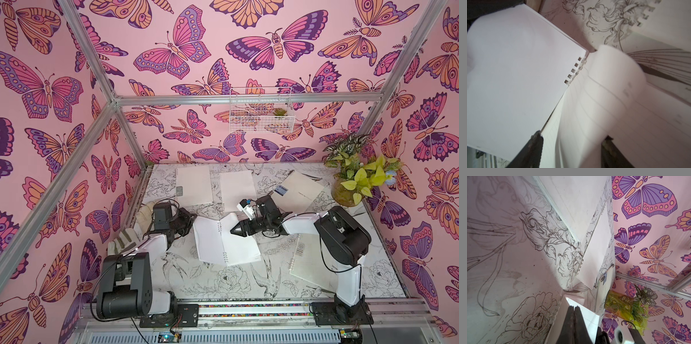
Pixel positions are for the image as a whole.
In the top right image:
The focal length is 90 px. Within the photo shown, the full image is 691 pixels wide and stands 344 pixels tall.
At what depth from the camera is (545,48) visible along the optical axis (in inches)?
5.15

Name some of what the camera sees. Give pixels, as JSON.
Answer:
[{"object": "blurred white page", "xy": [611, 81]}, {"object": "rings", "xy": [581, 65]}]

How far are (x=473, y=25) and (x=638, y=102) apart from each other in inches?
8.52

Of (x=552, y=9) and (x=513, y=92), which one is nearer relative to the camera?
(x=513, y=92)

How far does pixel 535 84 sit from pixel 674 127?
6.35 inches

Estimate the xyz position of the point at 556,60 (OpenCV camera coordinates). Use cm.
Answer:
(-3.4, -3.4, 13.8)

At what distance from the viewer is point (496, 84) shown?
12.2 centimetres

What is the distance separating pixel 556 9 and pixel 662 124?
26.8cm

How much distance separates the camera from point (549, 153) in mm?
144

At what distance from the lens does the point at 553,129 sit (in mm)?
149

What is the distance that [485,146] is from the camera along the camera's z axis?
13.6 cm

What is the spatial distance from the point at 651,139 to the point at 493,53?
0.206m

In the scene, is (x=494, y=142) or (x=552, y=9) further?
(x=552, y=9)

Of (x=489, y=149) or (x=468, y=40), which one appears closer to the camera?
(x=468, y=40)

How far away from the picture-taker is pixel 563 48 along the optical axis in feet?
0.454

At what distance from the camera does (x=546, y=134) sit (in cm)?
15.4

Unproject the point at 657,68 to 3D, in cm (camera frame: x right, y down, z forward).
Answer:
(8.2, -1.5, 11.0)

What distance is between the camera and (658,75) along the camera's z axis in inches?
4.26
